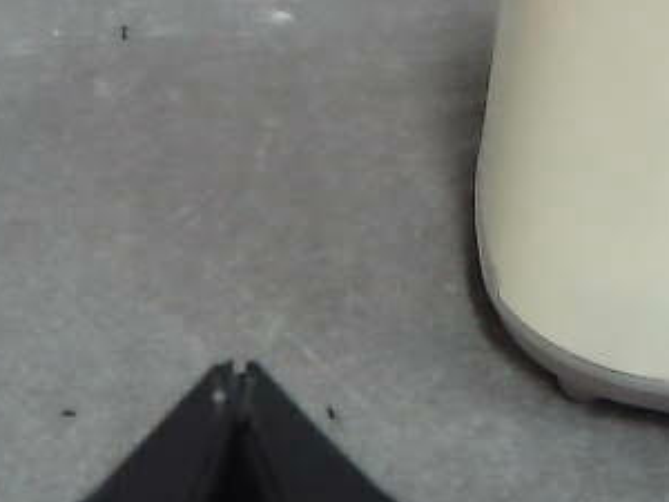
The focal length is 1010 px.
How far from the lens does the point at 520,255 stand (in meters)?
0.270

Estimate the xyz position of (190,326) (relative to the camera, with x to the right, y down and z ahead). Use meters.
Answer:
(-0.044, 0.023, 0.306)

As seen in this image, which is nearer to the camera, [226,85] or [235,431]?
[235,431]

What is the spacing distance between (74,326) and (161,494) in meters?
0.219

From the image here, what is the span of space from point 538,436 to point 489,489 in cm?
2.3

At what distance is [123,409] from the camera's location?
278 mm

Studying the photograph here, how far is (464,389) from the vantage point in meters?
0.289

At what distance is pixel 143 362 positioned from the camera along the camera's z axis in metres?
0.293

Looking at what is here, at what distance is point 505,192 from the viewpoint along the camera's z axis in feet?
0.898

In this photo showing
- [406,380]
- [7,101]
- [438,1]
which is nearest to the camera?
[406,380]

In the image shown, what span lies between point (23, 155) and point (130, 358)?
12.7cm

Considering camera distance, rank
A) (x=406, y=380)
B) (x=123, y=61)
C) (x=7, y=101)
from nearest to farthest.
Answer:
(x=406, y=380) → (x=7, y=101) → (x=123, y=61)

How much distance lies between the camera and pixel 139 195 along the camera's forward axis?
36.3cm

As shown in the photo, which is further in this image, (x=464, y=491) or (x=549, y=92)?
(x=464, y=491)

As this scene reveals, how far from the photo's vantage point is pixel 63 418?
0.904 feet

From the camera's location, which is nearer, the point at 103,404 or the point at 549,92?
the point at 549,92

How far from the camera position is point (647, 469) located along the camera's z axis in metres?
0.268

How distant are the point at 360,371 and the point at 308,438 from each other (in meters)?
0.186

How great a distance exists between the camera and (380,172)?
377 millimetres

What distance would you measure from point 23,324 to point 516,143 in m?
0.156

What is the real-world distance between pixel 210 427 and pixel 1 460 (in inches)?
6.88

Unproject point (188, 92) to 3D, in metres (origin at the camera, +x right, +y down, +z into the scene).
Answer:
(-0.062, -0.068, 0.425)

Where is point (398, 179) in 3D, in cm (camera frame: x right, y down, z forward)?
(2.3, -2.6, 37.3)
